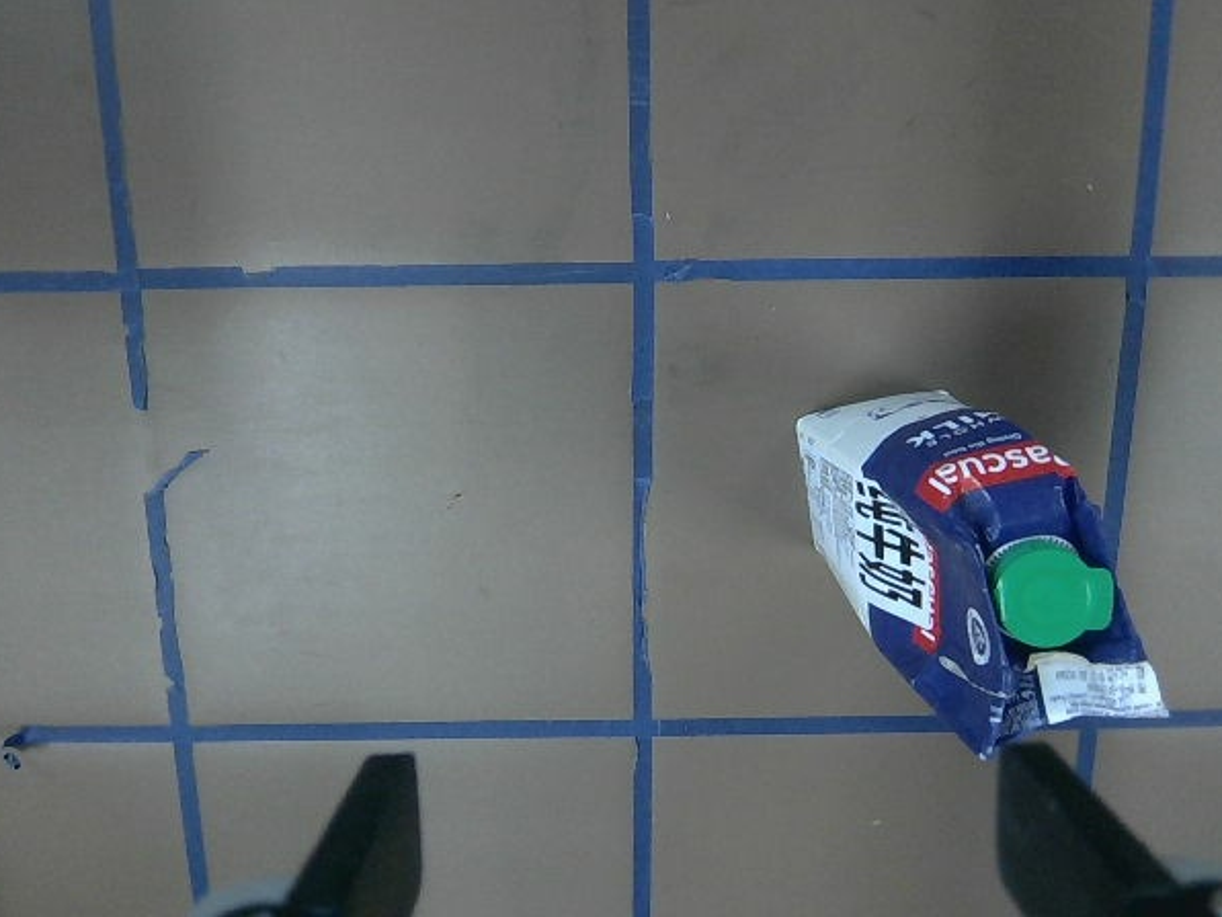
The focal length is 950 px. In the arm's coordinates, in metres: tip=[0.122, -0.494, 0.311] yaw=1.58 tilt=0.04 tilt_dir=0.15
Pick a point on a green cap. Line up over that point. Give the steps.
Green cap: pixel (1048, 593)
Where the gripper would land: (653, 445)
Error right in the picture ≈ 0.113 m
Error up in the picture ≈ -0.015 m
Picture right, in the arm's axes = (cos(yaw), sin(yaw)) = (cos(1.58), sin(1.58)) = (-0.009, 1.000)
Picture up, in the arm's axes = (-sin(yaw), cos(yaw)) = (-1.000, -0.009)
Move = error right * picture right + error up * picture up = 0.113 * (-0.009, 1.000) + (-0.015) * (-1.000, -0.009) = (0.014, 0.113) m
Target = tip + move = (0.122, -0.494) + (0.014, 0.113) = (0.136, -0.381) m
Length of the move = sqrt(0.014^2 + 0.113^2) = 0.114 m
Lined up already (within 0.02 m)? 0.114 >= 0.02, so no
